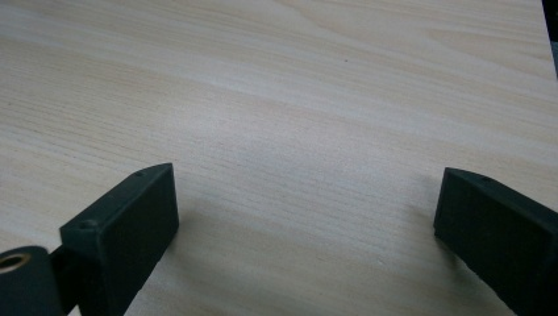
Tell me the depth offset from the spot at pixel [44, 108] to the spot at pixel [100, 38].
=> 3.0 centimetres
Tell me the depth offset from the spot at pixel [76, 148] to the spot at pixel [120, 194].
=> -8.3 centimetres
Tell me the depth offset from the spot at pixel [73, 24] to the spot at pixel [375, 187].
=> -5.9 centimetres
